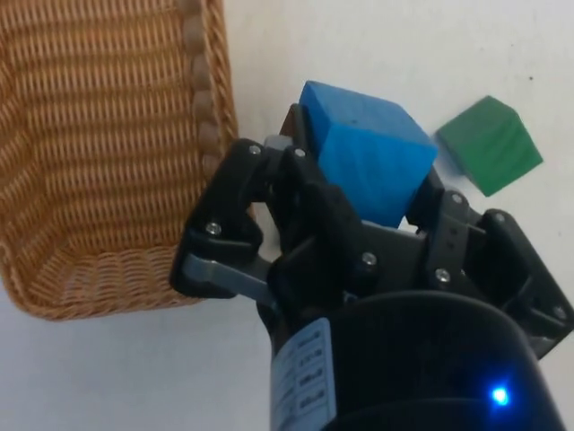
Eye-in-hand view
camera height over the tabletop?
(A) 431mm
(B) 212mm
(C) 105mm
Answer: (A)
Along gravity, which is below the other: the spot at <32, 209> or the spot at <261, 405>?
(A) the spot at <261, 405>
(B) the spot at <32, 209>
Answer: (A)
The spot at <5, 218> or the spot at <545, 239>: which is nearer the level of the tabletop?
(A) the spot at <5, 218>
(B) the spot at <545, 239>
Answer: (B)
